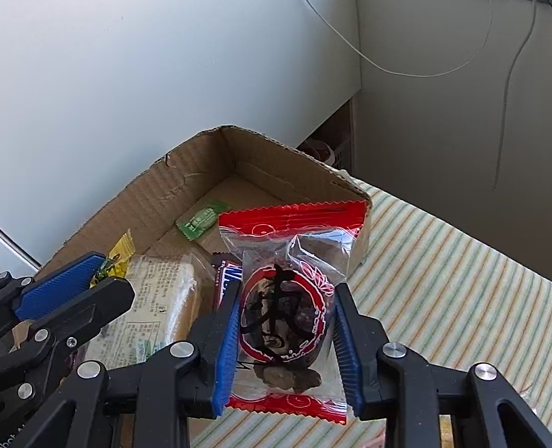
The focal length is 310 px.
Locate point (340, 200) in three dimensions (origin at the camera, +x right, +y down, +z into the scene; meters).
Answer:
(0.043, -0.015, 0.208)

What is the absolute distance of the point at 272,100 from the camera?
41.6 centimetres

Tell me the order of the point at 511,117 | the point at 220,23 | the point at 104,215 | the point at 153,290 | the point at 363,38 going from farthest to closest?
the point at 363,38 > the point at 511,117 > the point at 220,23 > the point at 104,215 > the point at 153,290

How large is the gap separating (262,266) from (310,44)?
421 mm

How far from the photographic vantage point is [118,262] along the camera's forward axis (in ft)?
0.441

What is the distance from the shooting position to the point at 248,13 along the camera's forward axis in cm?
30.8

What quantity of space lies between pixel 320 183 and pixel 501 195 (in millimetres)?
483

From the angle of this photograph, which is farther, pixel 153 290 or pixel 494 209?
pixel 494 209

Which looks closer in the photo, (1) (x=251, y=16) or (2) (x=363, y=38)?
(1) (x=251, y=16)

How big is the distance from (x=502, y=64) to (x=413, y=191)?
0.372m

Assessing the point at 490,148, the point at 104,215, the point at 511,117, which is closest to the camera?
the point at 104,215

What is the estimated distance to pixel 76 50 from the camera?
19.4 cm

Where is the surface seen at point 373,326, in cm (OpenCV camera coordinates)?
(3.0, 3.2, 9.0)

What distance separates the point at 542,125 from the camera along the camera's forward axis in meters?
0.340

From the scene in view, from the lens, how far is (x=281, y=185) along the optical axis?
0.261m

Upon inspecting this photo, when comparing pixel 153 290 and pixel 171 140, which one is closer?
pixel 153 290

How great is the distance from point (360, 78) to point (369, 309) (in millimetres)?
511

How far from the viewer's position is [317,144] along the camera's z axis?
26.37 inches

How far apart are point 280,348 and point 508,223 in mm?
623

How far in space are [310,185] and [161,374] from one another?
0.601 feet

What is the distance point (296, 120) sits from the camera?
0.479m

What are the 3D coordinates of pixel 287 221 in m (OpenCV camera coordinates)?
(0.004, -0.001, 0.113)

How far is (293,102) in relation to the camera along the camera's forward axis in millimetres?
452
